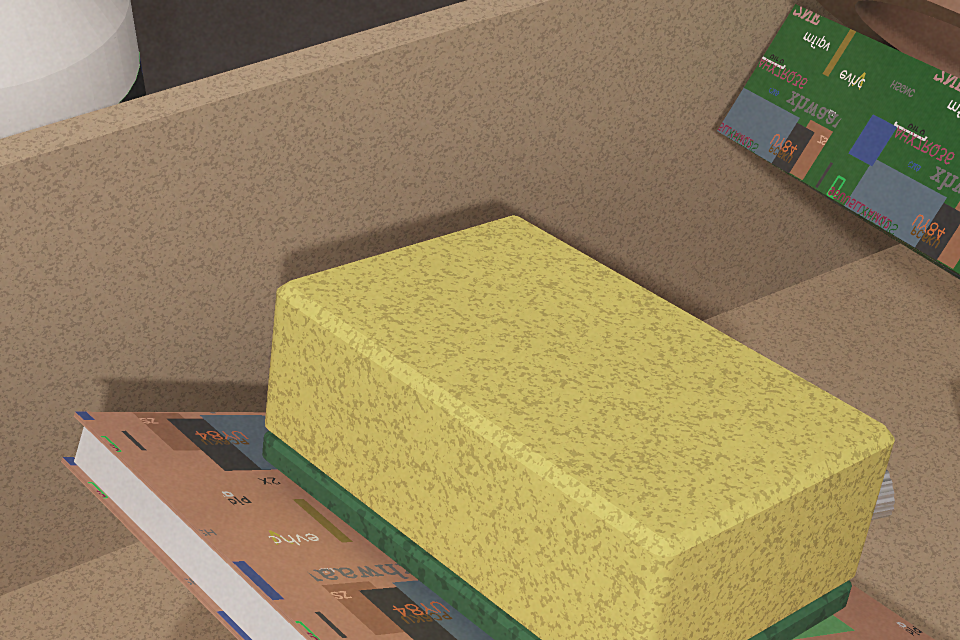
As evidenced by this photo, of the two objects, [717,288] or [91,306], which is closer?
[91,306]

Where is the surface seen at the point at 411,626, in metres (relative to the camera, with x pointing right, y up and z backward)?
(-0.012, -0.052, -0.298)

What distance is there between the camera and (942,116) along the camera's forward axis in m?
0.374

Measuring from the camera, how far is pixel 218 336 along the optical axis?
1.302 ft

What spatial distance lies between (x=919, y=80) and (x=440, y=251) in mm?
118

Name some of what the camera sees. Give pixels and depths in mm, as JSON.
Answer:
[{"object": "sponge", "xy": [567, 445], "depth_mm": 287}]

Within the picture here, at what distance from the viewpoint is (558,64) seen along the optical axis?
0.399m

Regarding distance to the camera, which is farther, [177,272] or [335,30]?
[335,30]

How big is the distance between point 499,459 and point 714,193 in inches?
7.20

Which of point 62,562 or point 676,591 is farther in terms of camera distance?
point 62,562

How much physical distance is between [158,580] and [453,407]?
0.148 metres

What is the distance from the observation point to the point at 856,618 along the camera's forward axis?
367mm

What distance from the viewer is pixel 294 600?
0.961ft

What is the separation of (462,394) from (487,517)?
0.83 inches

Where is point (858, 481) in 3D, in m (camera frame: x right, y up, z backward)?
(0.065, -0.028, -0.302)

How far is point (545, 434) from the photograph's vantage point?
28.9cm

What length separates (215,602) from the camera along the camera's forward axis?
0.999 ft

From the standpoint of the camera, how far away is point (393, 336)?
311 mm
